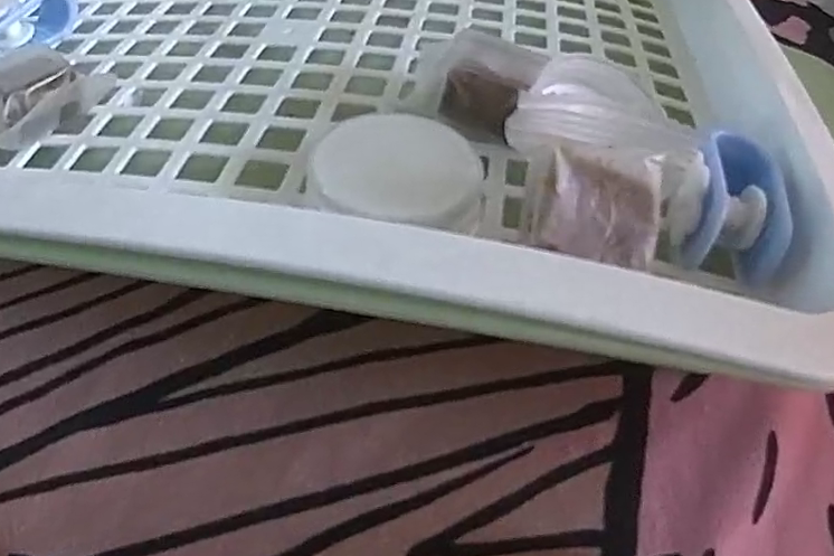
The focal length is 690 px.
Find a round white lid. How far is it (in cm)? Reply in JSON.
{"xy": [380, 165], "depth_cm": 14.4}
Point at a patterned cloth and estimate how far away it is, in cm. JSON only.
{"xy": [274, 503], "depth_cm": 12.4}
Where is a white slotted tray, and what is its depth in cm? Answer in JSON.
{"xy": [255, 13], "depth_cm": 22.0}
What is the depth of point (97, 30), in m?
0.217
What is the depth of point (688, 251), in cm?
13.7
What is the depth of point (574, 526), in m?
0.120
